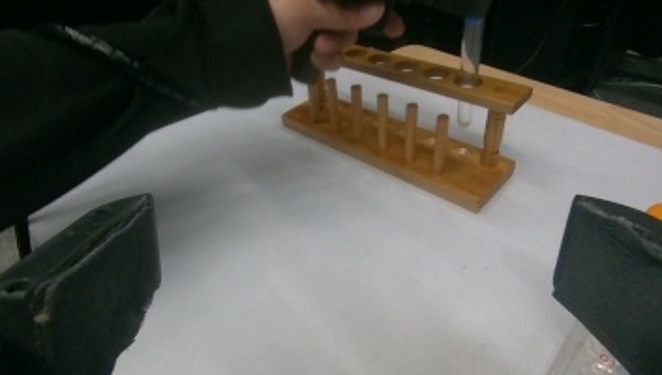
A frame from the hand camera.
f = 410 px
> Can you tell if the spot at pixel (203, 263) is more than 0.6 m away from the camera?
No.
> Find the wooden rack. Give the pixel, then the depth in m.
(409, 122), 0.346 m
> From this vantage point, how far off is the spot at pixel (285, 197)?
Approx. 0.373 m.
